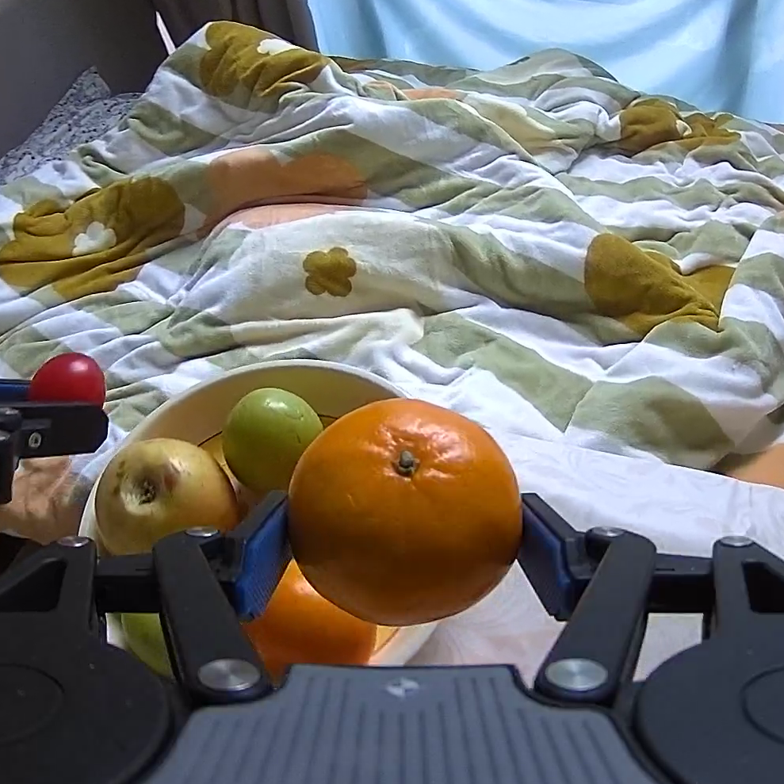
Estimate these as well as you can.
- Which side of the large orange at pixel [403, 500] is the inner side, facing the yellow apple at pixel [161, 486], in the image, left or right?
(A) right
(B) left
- (B)
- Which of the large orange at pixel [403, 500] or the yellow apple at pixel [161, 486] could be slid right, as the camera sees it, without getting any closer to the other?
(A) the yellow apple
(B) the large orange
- (B)
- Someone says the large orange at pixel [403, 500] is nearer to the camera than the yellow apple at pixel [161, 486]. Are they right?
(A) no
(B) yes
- (B)
